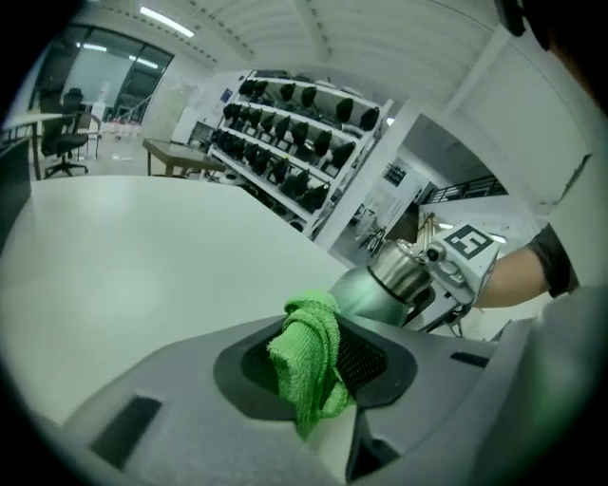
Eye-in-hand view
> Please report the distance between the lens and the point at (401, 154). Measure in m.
6.179m.
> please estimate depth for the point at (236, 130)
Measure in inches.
60.5in.
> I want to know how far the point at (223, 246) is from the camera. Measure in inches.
7.9in.
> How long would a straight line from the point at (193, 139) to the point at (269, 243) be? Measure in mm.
5099mm.
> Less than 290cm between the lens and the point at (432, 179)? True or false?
False.
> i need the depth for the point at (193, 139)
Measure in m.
2.899m.
